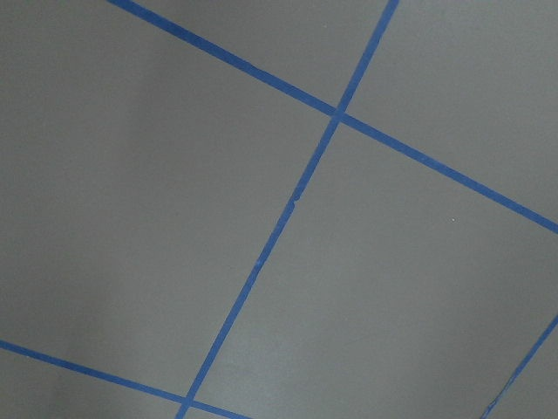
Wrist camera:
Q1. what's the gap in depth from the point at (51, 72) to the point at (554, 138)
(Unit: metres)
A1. approx. 0.071 m

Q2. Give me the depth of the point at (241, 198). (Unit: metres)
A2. approx. 0.436 m

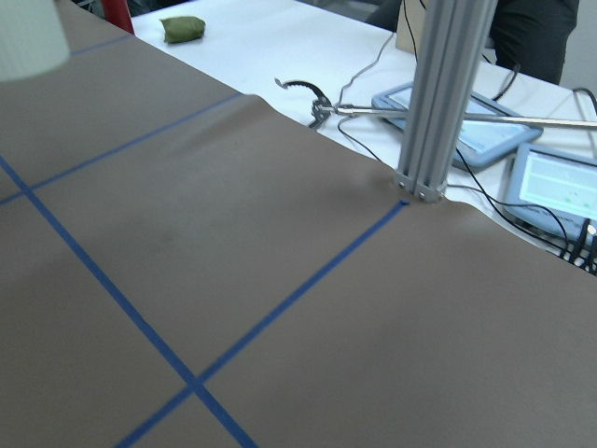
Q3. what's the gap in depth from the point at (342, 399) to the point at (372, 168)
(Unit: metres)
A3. approx. 0.261 m

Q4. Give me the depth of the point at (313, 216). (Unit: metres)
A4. approx. 0.581 m

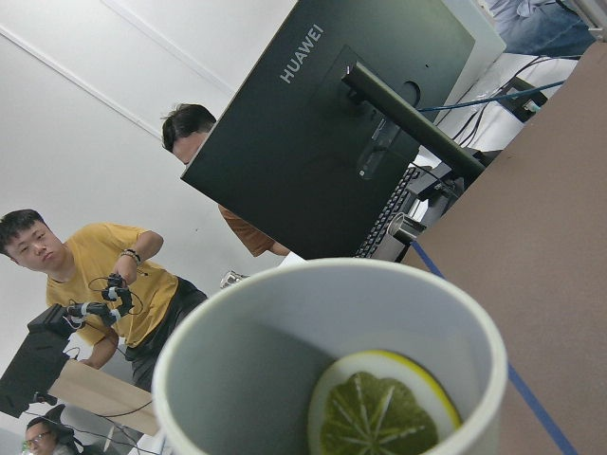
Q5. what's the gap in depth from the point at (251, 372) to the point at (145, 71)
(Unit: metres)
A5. approx. 2.120 m

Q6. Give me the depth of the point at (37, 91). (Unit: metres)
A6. approx. 2.200 m

